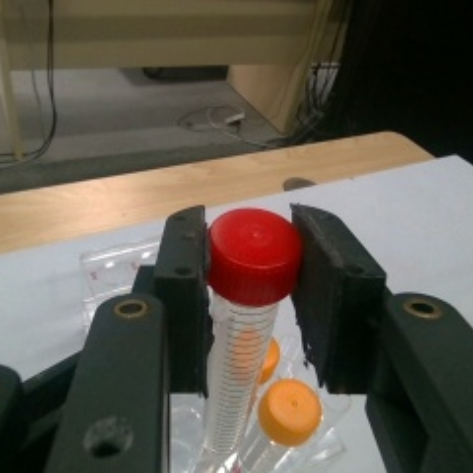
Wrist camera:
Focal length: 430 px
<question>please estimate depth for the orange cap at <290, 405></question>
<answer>About 14.9 cm from the camera.</answer>
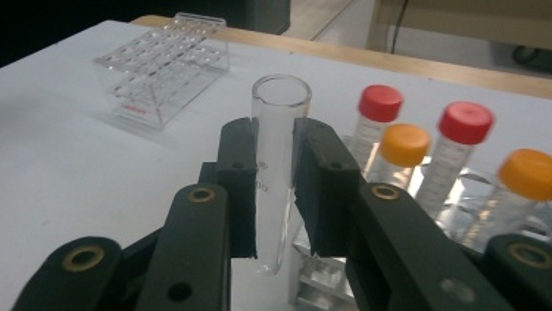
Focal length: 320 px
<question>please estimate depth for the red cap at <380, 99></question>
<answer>About 16.2 cm from the camera.</answer>
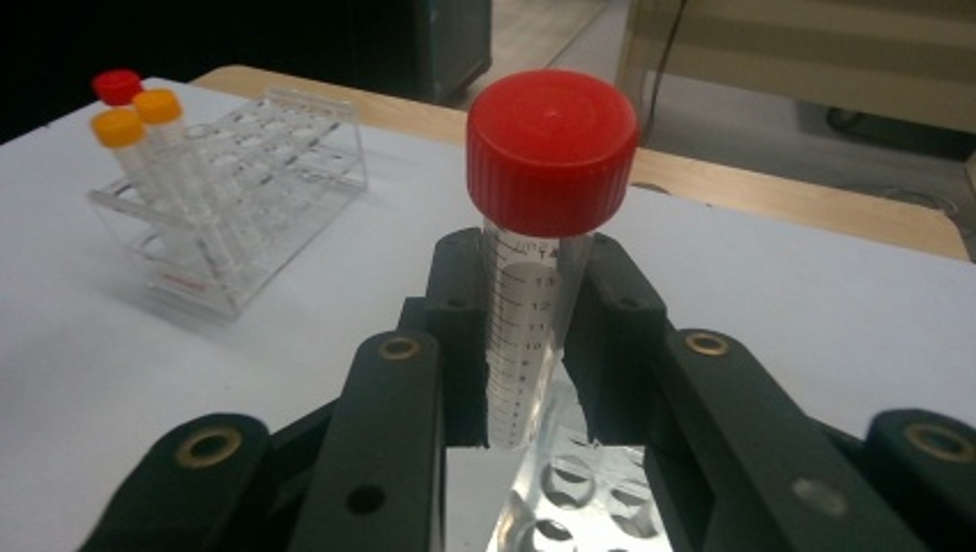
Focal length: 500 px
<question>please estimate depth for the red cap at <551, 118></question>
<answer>About 6.4 cm from the camera.</answer>
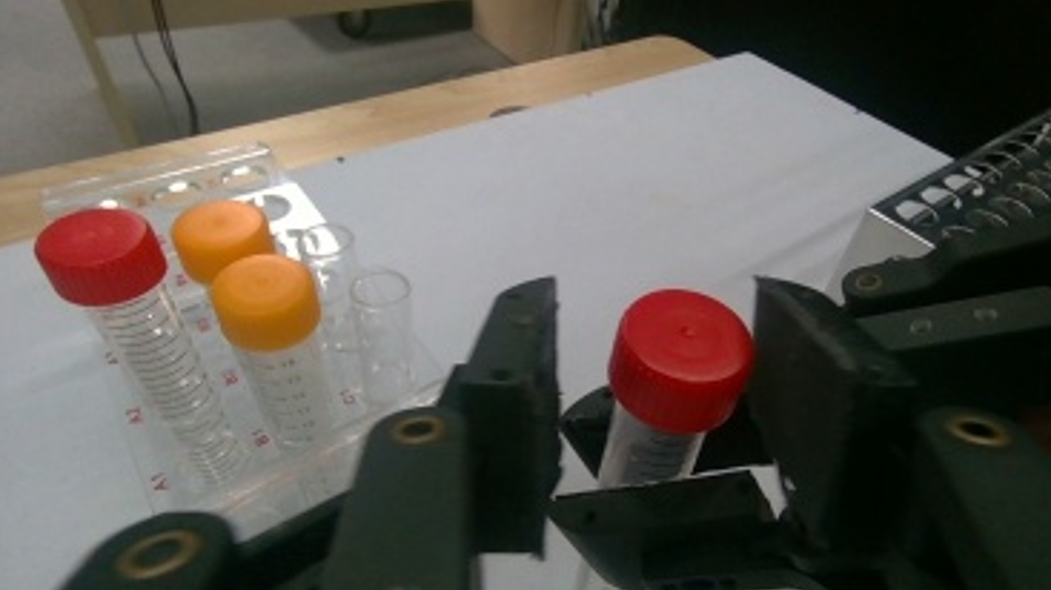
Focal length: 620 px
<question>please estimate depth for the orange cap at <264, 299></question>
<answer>About 13.1 cm from the camera.</answer>
